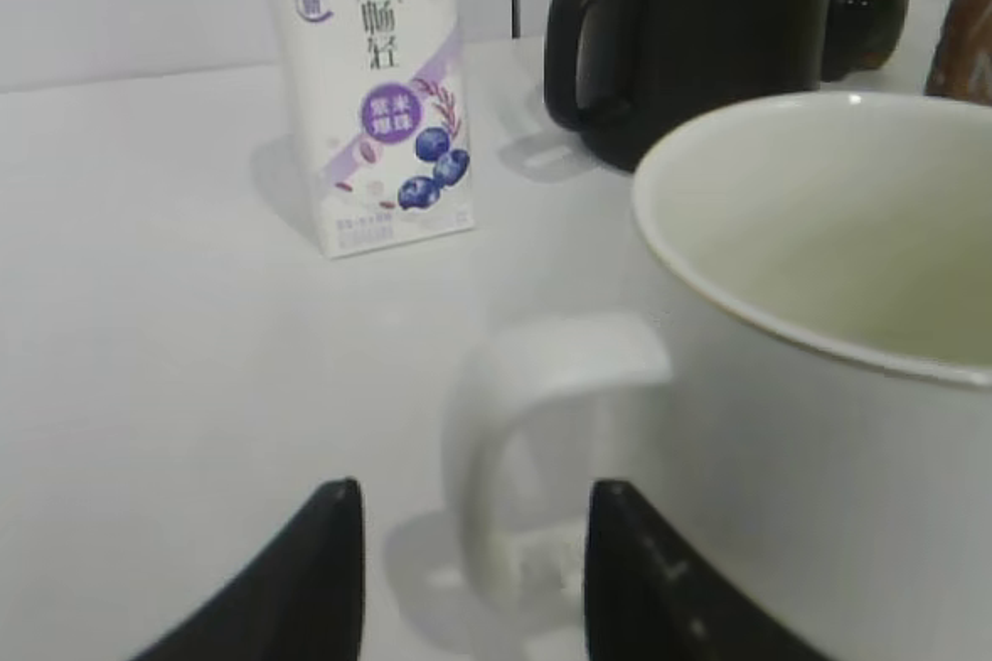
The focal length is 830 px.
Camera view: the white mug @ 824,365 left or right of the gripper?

Right

